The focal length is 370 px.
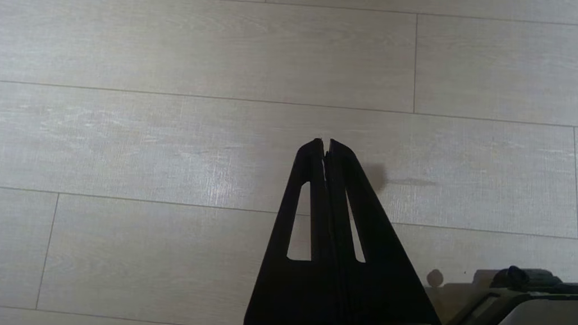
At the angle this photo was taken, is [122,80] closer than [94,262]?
No

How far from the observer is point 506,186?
625 mm

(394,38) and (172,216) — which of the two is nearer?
(172,216)

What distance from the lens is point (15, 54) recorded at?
0.696m

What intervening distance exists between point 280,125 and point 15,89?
0.503 meters

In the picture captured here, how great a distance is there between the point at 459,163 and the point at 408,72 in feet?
0.612

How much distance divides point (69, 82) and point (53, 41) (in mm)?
92

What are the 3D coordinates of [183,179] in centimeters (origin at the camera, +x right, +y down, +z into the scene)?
(-18.5, 3.0, 64.4)

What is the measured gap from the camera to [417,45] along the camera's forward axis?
0.675m

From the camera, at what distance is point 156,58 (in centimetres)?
68.6

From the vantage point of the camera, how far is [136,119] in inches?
26.26

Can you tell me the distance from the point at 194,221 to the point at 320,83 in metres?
0.331

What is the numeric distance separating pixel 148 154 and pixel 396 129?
0.445 metres

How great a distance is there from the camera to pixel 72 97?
26.69 inches

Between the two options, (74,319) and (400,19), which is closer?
(74,319)

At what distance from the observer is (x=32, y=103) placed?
679 millimetres

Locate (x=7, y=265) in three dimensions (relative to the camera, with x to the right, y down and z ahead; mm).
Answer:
(-487, 178, 629)

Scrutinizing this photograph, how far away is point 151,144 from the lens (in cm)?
65.8

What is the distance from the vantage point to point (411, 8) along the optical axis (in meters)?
0.687

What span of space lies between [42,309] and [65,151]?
0.273m

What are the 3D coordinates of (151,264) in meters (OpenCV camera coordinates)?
(-0.233, 0.173, 0.618)
